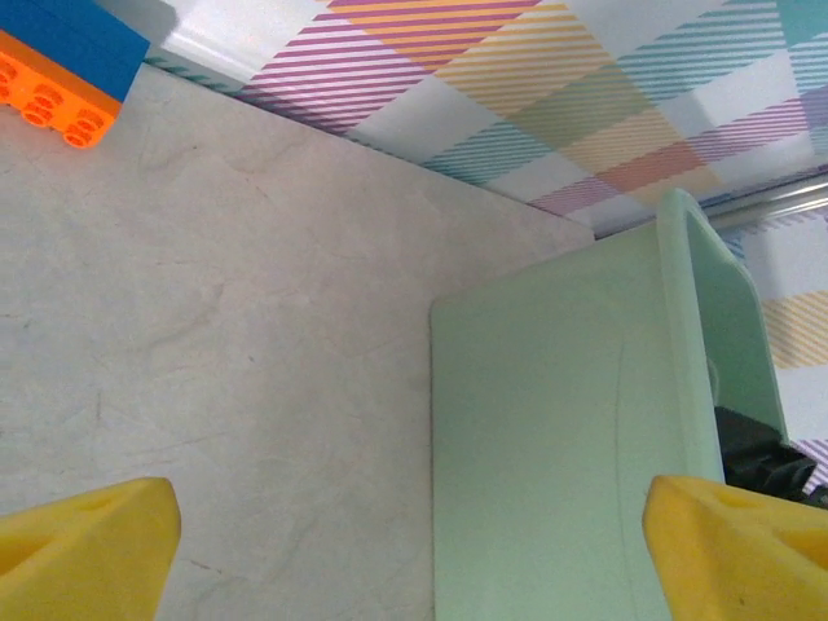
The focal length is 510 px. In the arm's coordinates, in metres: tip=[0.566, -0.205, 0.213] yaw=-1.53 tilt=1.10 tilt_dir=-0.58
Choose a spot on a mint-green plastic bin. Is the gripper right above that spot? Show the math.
Mint-green plastic bin: pixel (582, 371)
Spot straight below the gripper: (73, 504)
Offset right in the picture ≈ 0.208 m
Offset up in the picture ≈ 0.070 m
Picture right, in the arm's axes = (cos(yaw), sin(yaw)) = (cos(-1.53), sin(-1.53)) = (0.041, -0.999)
Picture up, in the arm's axes = (-sin(yaw), cos(yaw)) = (0.999, 0.041)
Move = offset right * picture right + offset up * picture up = 0.208 * (0.041, -0.999) + 0.070 * (0.999, 0.041) = (0.078, -0.205) m
Target = tip + move = (0.566, -0.205) + (0.078, -0.205) = (0.644, -0.410) m
Distance to move = sqrt(0.078^2 + (-0.205)^2) = 0.219 m
Lined up (within 0.02 m)? 0.219 >= 0.02, so no
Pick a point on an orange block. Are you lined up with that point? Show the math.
Orange block: pixel (49, 96)
Spot straight below the gripper: (73, 504)
Offset right in the picture ≈ -0.050 m
Offset up in the picture ≈ 0.157 m
Picture right, in the arm's axes = (cos(yaw), sin(yaw)) = (cos(-1.53), sin(-1.53)) = (0.041, -0.999)
Picture up, in the arm's axes = (-sin(yaw), cos(yaw)) = (0.999, 0.041)
Move = offset right * picture right + offset up * picture up = -0.050 * (0.041, -0.999) + 0.157 * (0.999, 0.041) = (0.155, 0.056) m
Target = tip + move = (0.566, -0.205) + (0.155, 0.056) = (0.721, -0.149) m
Distance to move = sqrt(0.155^2 + 0.056^2) = 0.165 m
Lined up (within 0.02 m)? 0.165 >= 0.02, so no
